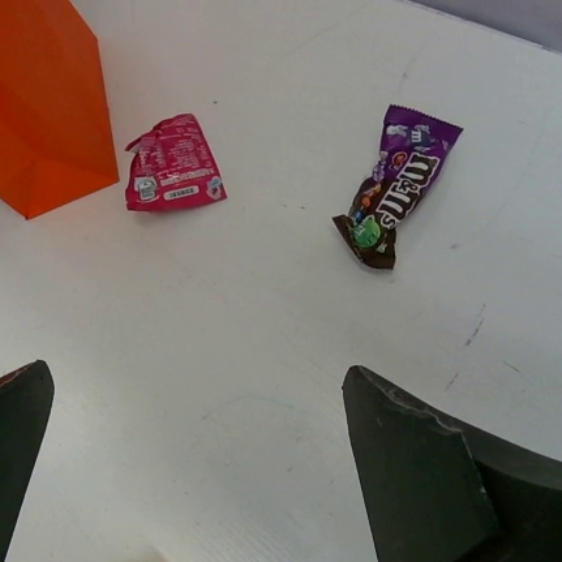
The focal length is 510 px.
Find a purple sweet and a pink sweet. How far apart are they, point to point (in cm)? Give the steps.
Purple sweet: at (398, 183), depth ≈ 38.8 cm
Pink sweet: at (175, 163), depth ≈ 47.4 cm
Difference across the image ≈ 18.2 cm
Depth difference = 47.4 - 38.8 = 8.6 cm
Straight-line distance = √(difference across the image² + depth difference²) = √(18.2² + 8.6²) = 20.1 cm
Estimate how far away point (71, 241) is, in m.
0.505
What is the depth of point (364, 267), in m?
0.399
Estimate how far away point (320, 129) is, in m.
0.451
